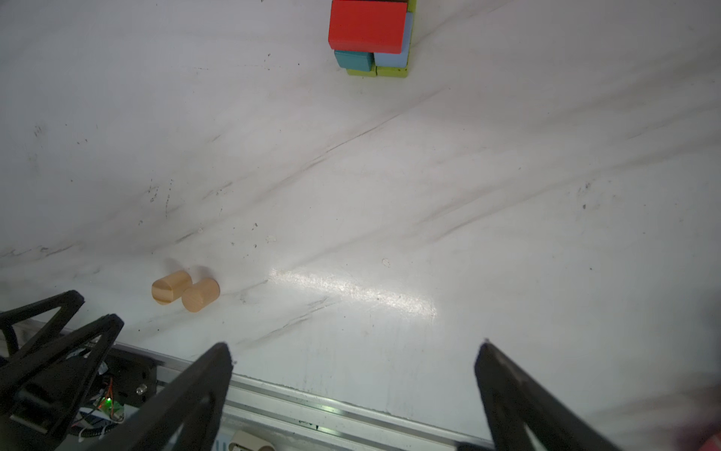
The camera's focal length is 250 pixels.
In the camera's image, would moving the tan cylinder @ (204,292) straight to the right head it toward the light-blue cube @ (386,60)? yes
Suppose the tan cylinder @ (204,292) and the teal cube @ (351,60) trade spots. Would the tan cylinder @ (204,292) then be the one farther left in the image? no
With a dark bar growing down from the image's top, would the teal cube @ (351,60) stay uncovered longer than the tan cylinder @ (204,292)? no
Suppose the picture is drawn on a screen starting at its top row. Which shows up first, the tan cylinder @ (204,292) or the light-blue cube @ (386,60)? the light-blue cube
